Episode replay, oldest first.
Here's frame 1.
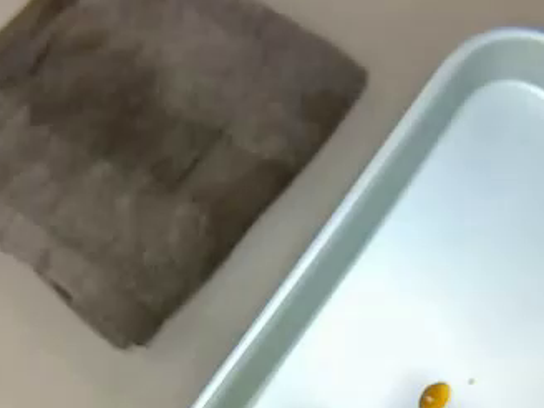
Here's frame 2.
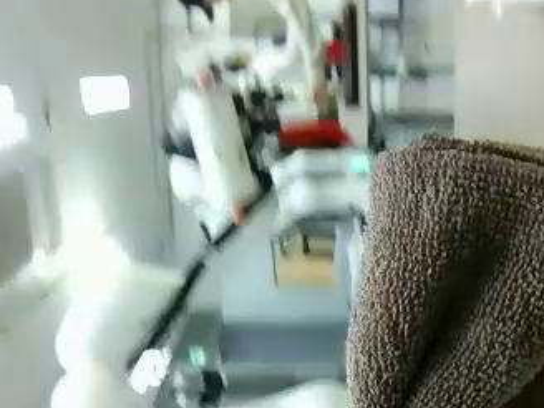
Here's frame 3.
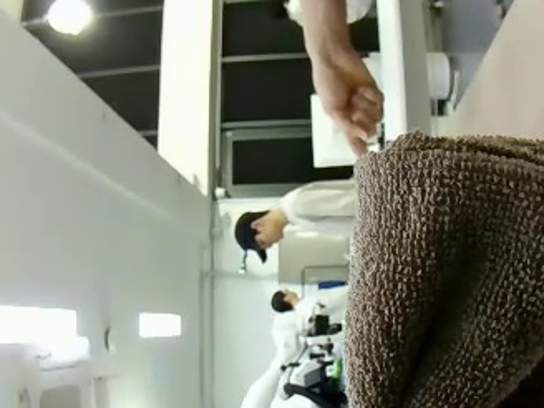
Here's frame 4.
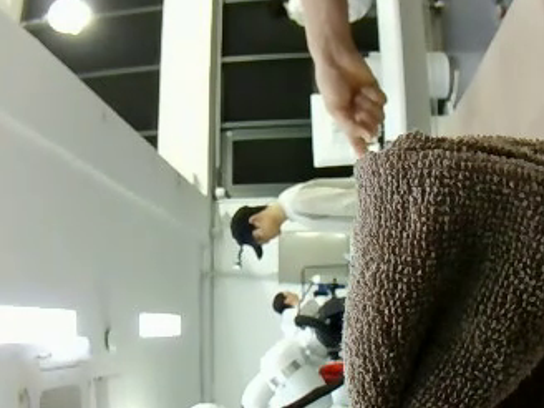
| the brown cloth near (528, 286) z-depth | 10.2cm. |
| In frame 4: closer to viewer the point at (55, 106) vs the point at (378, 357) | The point at (378, 357). |
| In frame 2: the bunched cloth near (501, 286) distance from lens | 10.8cm. |
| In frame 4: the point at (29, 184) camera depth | 280.4cm. |
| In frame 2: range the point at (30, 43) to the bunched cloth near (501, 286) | 337.8cm. |
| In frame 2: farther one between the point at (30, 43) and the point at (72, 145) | The point at (72, 145). |
